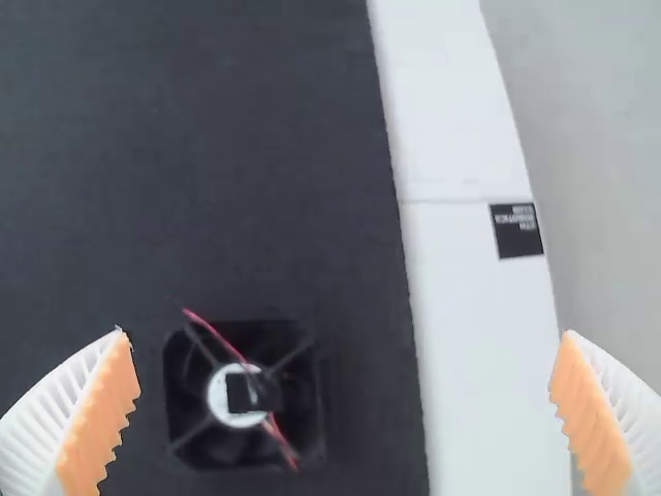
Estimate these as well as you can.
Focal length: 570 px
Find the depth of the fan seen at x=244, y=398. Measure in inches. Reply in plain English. In camera coordinates, the fan seen at x=244, y=398 has a depth of 12.4 inches.
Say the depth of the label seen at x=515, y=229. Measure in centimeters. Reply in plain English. In camera coordinates, the label seen at x=515, y=229 has a depth of 45.0 centimeters.
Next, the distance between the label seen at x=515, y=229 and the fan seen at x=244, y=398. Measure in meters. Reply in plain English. The 3D distance between the label seen at x=515, y=229 and the fan seen at x=244, y=398 comes to 0.262 meters.
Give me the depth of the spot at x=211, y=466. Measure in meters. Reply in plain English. From the lens, the spot at x=211, y=466 is about 0.310 meters away.
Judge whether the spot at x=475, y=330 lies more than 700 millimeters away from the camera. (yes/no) no
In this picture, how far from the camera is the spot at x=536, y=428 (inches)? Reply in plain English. From the viewpoint of this photo, the spot at x=536, y=428 is 16.0 inches away.
